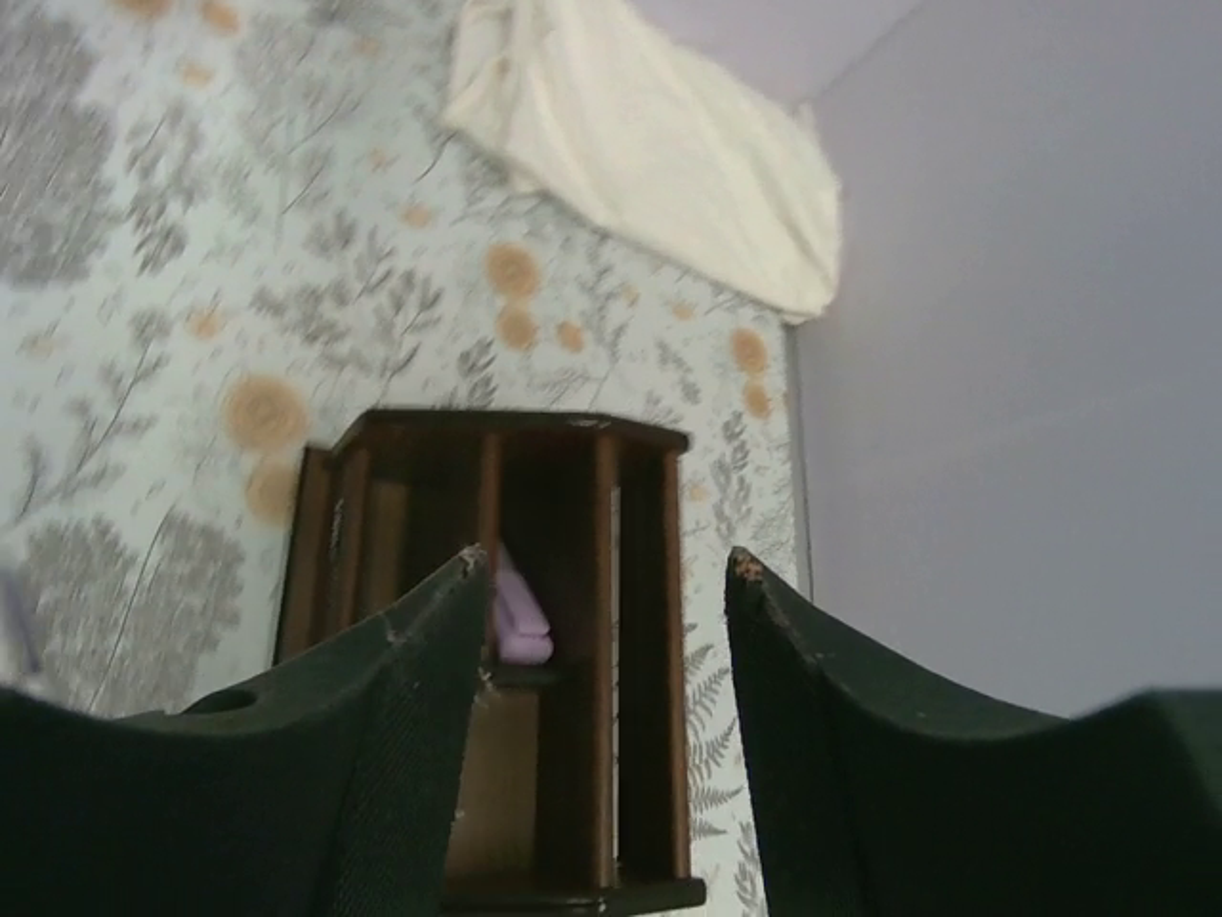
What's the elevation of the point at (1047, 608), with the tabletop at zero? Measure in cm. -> 15.1 cm
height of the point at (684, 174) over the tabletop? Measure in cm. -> 1.9 cm
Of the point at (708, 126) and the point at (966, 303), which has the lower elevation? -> The point at (708, 126)
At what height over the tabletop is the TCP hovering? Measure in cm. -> 25.4 cm
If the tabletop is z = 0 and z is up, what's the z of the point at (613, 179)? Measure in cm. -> 1.6 cm
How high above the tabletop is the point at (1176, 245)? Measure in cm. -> 25.6 cm
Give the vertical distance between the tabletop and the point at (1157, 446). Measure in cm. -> 22.4 cm
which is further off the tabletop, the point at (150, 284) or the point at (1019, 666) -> The point at (1019, 666)
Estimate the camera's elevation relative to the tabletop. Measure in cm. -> 37.8 cm
